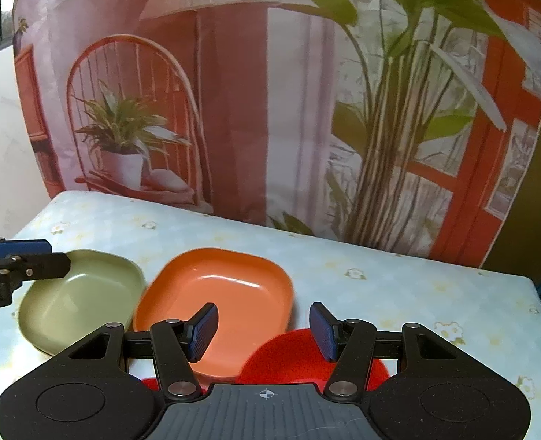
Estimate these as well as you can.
1. Check if point (156,122) is closer to camera than the flower-print tablecloth near (386,281). Answer yes or no.
No
2. How far is point (444,47) from where the picture was taken (cm)? Just the number.
22.9
3. Work out how far point (450,310) is from the camera's viewpoint. Answer in cm. Just the number.
27.3
